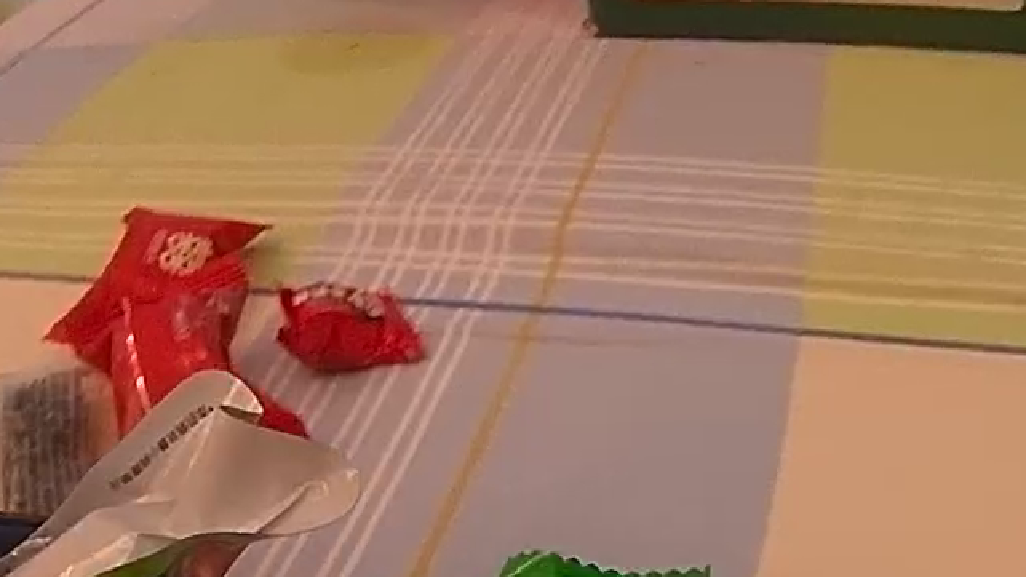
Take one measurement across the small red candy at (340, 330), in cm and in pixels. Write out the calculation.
Actual size ~ 3.7 cm
Opposite edges: (277, 330), (419, 330)
Size in the image = 419 - 277 = 142 px
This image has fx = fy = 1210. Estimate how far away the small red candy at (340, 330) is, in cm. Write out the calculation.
Depth = focal length * actual size / size in the image = 1210 * 3.7 / 142 = 31.5 cm
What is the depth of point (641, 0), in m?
0.440
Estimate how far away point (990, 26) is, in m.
0.414
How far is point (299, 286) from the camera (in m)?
0.338
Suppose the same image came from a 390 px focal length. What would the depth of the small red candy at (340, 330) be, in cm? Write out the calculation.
Depth = focal length * actual size / size in the image = 390 * 3.7 / 142 = 10.2 cm
